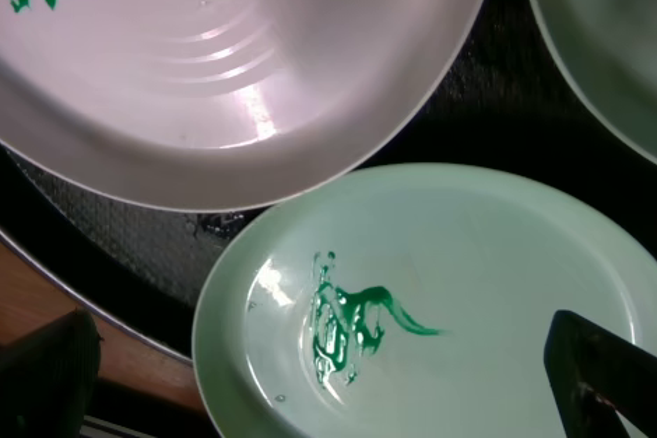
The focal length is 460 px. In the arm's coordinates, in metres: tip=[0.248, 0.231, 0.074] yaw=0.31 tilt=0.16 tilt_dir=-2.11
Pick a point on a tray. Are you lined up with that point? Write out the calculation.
Tray: pixel (81, 207)
Spot straight below the gripper: (339, 185)
Gap right in the image ≈ -0.116 m
Gap up in the image ≈ -0.033 m
Image right, in the arm's axes = (cos(yaw), sin(yaw)) = (cos(0.31), sin(0.31)) = (0.952, 0.305)
Image up, in the arm's axes = (-sin(yaw), cos(yaw)) = (-0.305, 0.952)
Move = gap right · image right + gap up · image up = -0.116 · (0.952, 0.305) + (-0.033) · (-0.305, 0.952) = (-0.100, -0.067) m
Target = tip + move = (0.248, 0.231) + (-0.100, -0.067) = (0.148, 0.164) m
Distance to move = √((-0.100)² + (-0.067)²) = 0.120 m
Lined up (within 0.02 m)? 0.120 ≥ 0.02, so no
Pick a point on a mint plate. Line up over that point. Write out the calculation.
Mint plate: pixel (460, 284)
Spot straight below the gripper: (339, 185)
Gap right in the image ≈ 0.048 m
Gap up in the image ≈ -0.045 m
Image right, in the arm's axes = (cos(yaw), sin(yaw)) = (cos(0.31), sin(0.31)) = (0.952, 0.305)
Image up, in the arm's axes = (-sin(yaw), cos(yaw)) = (-0.305, 0.952)
Move = gap right · image right + gap up · image up = 0.048 · (0.952, 0.305) + (-0.045) · (-0.305, 0.952) = (0.059, -0.028) m
Target = tip + move = (0.248, 0.231) + (0.059, -0.028) = (0.307, 0.203) m
Distance to move = √(0.059² + (-0.028)²) = 0.065 m
Already lined up (within 0.02 m)? 0.065 ≥ 0.02, so no
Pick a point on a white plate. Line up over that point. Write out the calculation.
White plate: pixel (195, 62)
Spot straight below the gripper: (339, 185)
Gap right in the image ≈ -0.052 m
Gap up in the image ≈ 0.035 m
Image right, in the arm's axes = (cos(yaw), sin(yaw)) = (cos(0.31), sin(0.31)) = (0.952, 0.305)
Image up, in the arm's axes = (-sin(yaw), cos(yaw)) = (-0.305, 0.952)
Move = gap right · image right + gap up · image up = -0.052 · (0.952, 0.305) + 0.035 · (-0.305, 0.952) = (-0.060, 0.017) m
Target = tip + move = (0.248, 0.231) + (-0.060, 0.017) = (0.188, 0.248) m
Distance to move = √((-0.060)² + 0.017²) = 0.062 m
Already lined up (within 0.02 m)? 0.062 ≥ 0.02, so no
